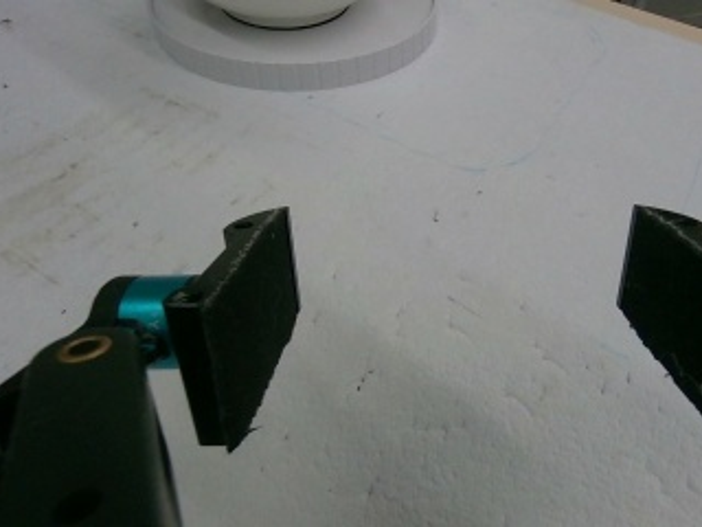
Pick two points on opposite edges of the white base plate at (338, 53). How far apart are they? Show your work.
True size ≈ 14.5 cm
Edge pixels: (161, 45), (428, 45)
Size in pixels = 428 - 161 = 267 px
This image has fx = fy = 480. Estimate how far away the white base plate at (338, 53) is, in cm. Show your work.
Depth = focal length * true size / size in pixels = 480 * 14.5 / 267 = 26.1 cm
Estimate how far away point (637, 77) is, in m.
0.27
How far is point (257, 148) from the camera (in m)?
0.21
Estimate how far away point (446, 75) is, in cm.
26.1
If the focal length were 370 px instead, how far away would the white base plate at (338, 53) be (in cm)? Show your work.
Depth = focal length * true size / size in pixels = 370 * 14.5 / 267 = 20.1 cm
